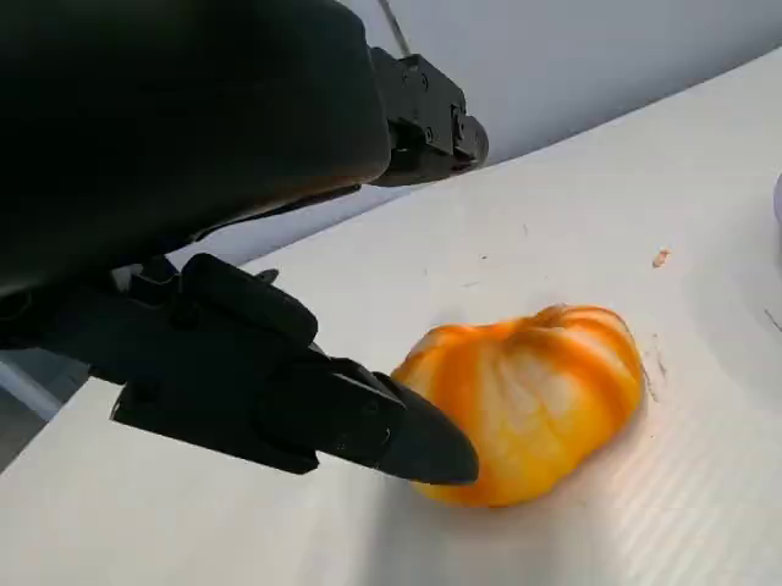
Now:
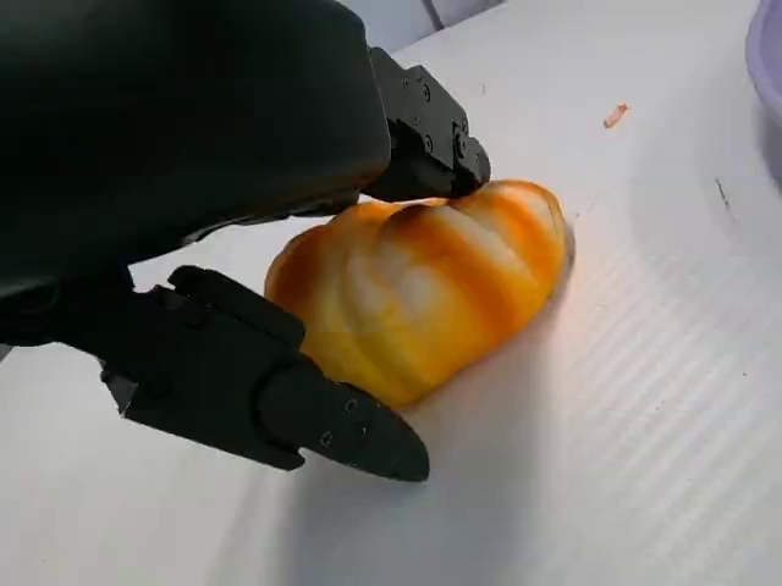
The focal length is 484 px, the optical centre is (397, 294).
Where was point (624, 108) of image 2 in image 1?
[666, 252]
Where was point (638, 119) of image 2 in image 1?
[681, 258]
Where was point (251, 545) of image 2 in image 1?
out of view
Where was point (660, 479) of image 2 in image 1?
out of view
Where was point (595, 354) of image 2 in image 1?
[714, 444]
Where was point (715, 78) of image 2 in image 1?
[733, 235]
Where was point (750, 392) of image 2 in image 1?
out of view
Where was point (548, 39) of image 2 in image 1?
[572, 193]
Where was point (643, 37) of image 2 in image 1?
[659, 199]
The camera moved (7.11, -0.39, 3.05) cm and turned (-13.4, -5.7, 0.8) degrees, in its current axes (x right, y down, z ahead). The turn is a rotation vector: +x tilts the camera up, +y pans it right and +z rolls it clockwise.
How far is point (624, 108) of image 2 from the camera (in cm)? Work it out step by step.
Match in image 1: (666, 252)
Lens distortion: small
With the camera's turn undone = (666, 252) rotated by (13.4, 5.7, -0.8) degrees = (748, 122)
Shift in x = 748 - 624 = 124 px
Pixels from centre = 748 - 397 = 351 px
Depth = (focal length × move right - pixels from centre × move ahead) / shift = (484 × 7.11 - 351 × 3.05) / 124 = (3441.24 - 1070.55) / 124 = 2370.69 / 124 = 19.1 cm
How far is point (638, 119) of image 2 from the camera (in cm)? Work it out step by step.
Match in image 1: (681, 258)
Lens distortion: small
With the camera's turn undone = (681, 258) rotated by (13.4, 5.7, -0.8) degrees = (765, 128)
Shift in x = 765 - 638 = 127 px
Pixels from centre = 765 - 397 = 368 px
Depth = (focal length × move right - pixels from centre × move ahead) / shift = (484 × 7.11 - 368 × 3.05) / 127 = (3441.24 - 1122.4) / 127 = 2318.84 / 127 = 18.3 cm
